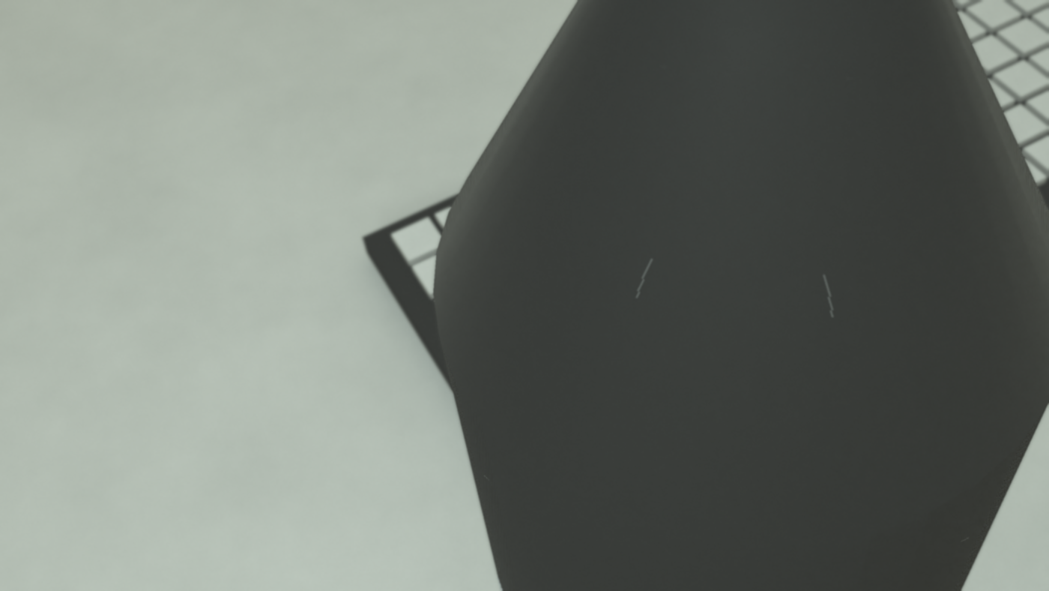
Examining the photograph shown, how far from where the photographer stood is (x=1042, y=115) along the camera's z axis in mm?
478

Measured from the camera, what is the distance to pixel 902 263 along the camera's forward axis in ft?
0.431

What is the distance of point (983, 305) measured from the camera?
0.457 feet

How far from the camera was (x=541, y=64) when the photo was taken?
5.94 inches

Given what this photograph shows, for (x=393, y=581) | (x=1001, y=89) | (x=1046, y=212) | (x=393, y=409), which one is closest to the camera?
(x=1046, y=212)

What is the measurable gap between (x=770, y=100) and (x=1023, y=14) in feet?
1.478

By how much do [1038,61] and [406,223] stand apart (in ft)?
0.876

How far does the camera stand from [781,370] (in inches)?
5.28

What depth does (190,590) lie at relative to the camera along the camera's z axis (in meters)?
0.402

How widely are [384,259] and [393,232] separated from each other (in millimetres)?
14

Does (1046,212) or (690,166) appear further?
(1046,212)

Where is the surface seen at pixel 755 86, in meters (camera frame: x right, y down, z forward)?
(0.023, -0.021, 0.121)

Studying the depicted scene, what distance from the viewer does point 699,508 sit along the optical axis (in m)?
0.143

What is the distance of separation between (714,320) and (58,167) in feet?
1.521

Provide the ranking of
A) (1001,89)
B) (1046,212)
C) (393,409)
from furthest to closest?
(1001,89)
(393,409)
(1046,212)

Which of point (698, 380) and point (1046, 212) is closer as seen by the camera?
point (698, 380)

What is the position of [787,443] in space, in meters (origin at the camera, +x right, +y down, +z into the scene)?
(0.030, 0.017, 0.138)

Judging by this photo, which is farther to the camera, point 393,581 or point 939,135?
point 393,581

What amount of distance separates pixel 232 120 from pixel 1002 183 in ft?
1.469

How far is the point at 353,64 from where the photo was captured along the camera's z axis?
0.558 metres

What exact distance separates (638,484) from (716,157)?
42 millimetres

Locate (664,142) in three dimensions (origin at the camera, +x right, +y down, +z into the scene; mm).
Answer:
(15, -16, 127)

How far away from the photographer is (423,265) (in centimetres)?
45.7
